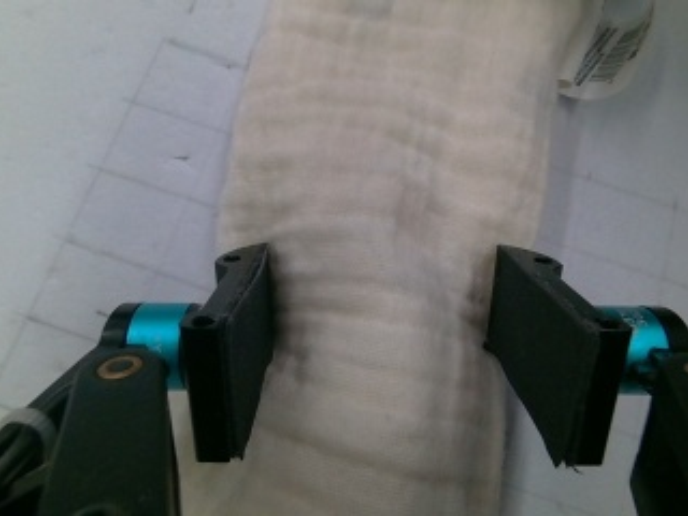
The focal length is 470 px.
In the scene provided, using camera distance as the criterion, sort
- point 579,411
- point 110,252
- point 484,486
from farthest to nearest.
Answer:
1. point 110,252
2. point 484,486
3. point 579,411

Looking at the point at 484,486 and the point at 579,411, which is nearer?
the point at 579,411

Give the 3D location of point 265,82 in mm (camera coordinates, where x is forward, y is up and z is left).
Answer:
(100, 38, 17)

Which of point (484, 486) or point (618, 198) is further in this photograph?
point (618, 198)

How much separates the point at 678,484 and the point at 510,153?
0.210 ft

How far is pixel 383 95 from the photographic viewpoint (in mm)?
100

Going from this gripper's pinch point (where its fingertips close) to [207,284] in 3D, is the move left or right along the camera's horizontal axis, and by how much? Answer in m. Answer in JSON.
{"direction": "left", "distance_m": 0.041}

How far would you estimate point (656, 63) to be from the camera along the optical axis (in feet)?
0.435

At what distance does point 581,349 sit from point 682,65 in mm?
113

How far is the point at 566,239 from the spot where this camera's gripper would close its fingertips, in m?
0.051

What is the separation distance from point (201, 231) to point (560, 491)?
0.341 feet

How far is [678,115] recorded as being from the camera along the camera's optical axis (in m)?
0.129

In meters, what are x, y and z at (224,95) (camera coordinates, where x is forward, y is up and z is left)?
(0.123, 0.043, 0.032)

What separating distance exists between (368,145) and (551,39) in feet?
0.151

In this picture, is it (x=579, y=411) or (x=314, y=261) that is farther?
(x=314, y=261)

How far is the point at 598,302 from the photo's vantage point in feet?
0.382

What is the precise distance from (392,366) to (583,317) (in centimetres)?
3.4

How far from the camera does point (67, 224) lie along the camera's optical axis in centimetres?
11.3

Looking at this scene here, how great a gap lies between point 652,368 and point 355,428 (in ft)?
0.160

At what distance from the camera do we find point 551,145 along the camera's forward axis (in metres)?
0.125

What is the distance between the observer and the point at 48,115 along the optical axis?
118 millimetres

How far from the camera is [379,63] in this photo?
102mm

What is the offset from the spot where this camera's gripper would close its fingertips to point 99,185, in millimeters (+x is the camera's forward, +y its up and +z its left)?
(2, 25, 69)

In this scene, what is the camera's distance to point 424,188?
9.7cm

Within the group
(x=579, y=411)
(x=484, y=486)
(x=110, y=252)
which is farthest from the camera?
(x=110, y=252)

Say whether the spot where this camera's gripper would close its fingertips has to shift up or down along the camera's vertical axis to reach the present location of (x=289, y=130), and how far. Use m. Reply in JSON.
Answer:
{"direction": "up", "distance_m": 0.034}

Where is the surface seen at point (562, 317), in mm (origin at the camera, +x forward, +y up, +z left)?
(72, -9, -34)
